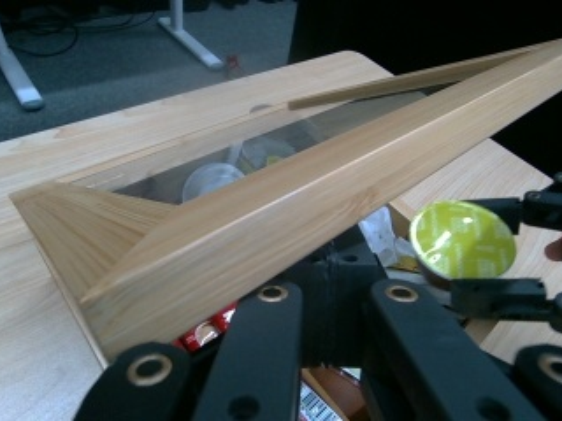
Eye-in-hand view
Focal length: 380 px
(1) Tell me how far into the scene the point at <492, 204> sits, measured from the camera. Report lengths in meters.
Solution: 0.22
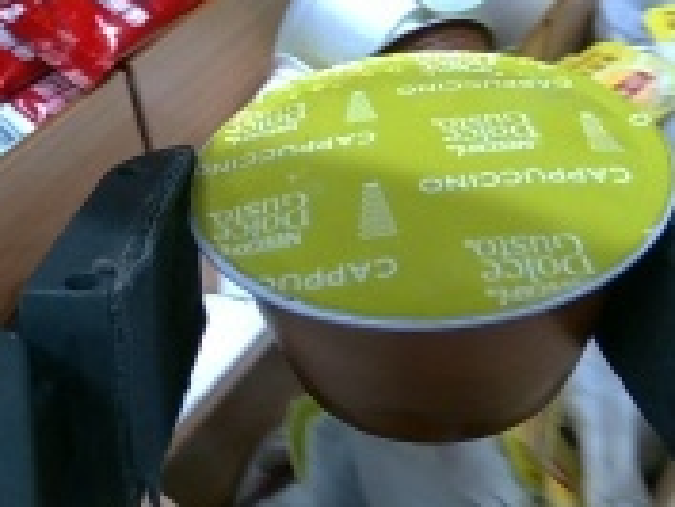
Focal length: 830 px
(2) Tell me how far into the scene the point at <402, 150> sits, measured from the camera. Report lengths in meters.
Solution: 0.09
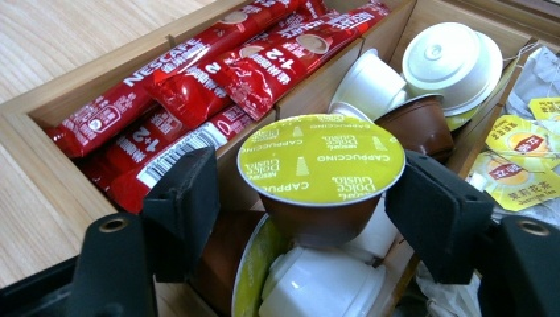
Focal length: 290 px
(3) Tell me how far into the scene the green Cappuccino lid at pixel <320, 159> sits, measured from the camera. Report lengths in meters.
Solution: 0.08
